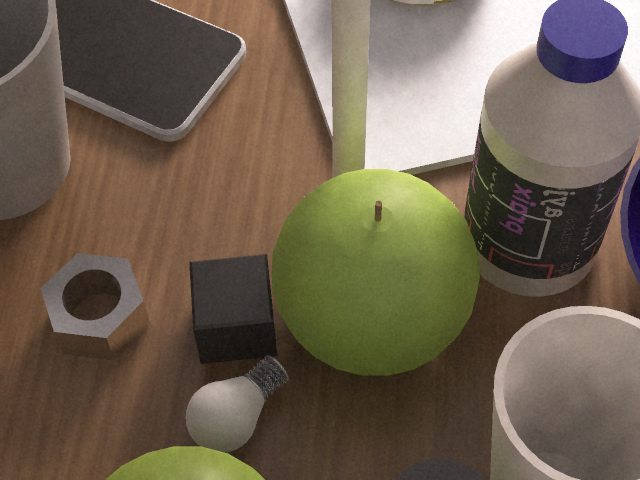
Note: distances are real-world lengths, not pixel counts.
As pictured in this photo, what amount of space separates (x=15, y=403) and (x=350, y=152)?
176 mm

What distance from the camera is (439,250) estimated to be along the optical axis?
42.7 centimetres

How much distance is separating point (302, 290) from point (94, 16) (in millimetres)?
227

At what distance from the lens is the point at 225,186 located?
531 mm

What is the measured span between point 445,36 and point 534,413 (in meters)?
0.223

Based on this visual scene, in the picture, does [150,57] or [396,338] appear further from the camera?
[150,57]

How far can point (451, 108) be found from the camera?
1.795ft

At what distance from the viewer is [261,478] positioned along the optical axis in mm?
398

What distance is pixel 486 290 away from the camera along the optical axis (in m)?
0.499

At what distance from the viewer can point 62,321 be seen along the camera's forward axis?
1.540 feet

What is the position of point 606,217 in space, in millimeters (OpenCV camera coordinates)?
(116, -9, 462)

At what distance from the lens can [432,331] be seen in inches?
16.95

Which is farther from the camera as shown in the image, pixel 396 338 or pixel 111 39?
pixel 111 39

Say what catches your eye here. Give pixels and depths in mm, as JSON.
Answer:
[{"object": "bottle", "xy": [553, 150], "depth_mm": 415}, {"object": "cube", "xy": [232, 308], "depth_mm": 458}]

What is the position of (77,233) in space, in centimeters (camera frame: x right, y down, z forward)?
(-11.0, -0.3, 51.7)

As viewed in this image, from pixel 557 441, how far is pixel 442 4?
0.805 feet

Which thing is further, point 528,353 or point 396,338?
point 396,338

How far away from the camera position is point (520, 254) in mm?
471
